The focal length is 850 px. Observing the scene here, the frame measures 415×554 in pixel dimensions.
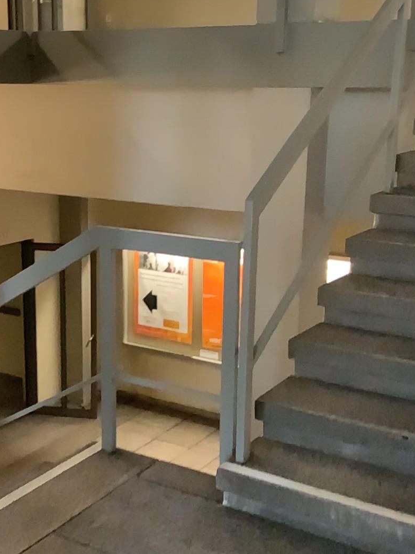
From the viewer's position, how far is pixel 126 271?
3.32 meters

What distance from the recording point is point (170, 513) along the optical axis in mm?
2951

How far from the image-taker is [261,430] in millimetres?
3167

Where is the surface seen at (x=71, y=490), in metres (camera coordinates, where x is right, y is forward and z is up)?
(-0.50, 3.09, -0.78)

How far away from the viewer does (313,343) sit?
3.47 meters

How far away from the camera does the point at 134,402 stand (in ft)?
11.4

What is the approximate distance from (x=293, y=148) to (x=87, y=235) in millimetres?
877

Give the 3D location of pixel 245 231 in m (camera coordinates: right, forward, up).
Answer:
(0.13, 3.02, 0.16)

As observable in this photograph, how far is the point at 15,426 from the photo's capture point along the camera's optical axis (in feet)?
11.6

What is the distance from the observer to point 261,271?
3.14 meters

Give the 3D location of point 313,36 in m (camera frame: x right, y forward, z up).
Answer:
(0.61, 4.99, 1.39)

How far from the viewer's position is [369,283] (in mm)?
3670

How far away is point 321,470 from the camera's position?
296 cm
